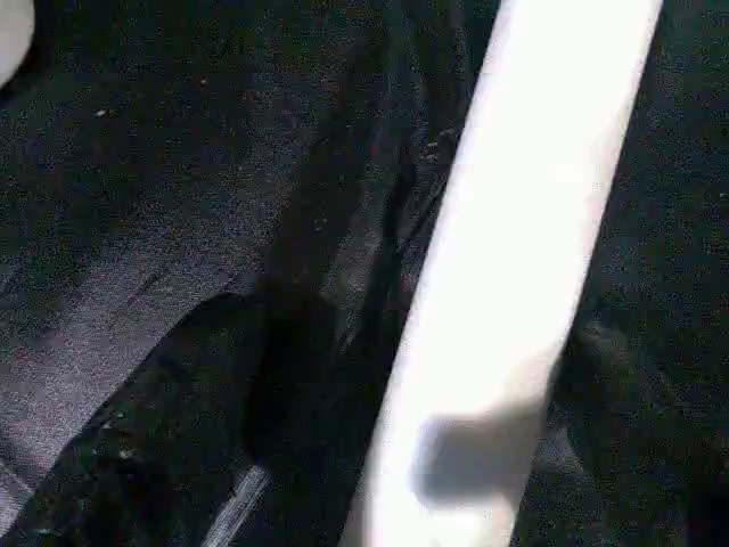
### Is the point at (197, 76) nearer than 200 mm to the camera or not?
yes

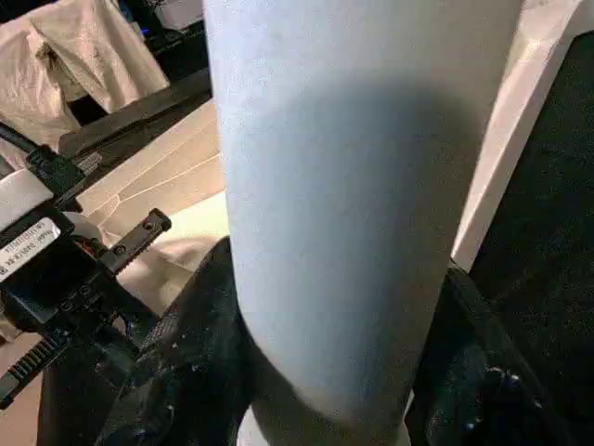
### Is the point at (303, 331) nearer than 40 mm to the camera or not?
no

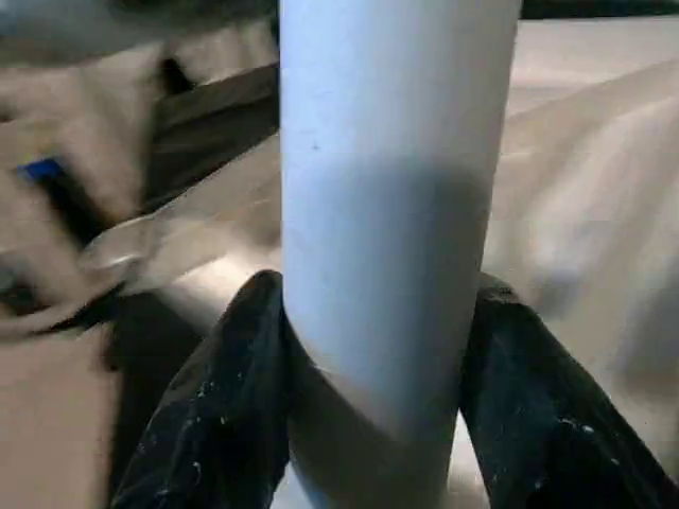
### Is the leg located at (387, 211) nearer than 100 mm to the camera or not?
yes

